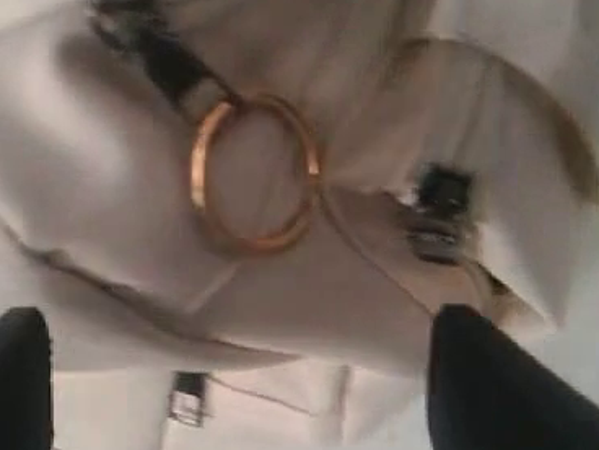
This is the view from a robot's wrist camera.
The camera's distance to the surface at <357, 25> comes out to 15.4 centimetres.
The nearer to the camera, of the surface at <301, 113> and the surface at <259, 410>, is the surface at <301, 113>.
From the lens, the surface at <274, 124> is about 14.1 centimetres away.
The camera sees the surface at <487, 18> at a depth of 15.6 centimetres.
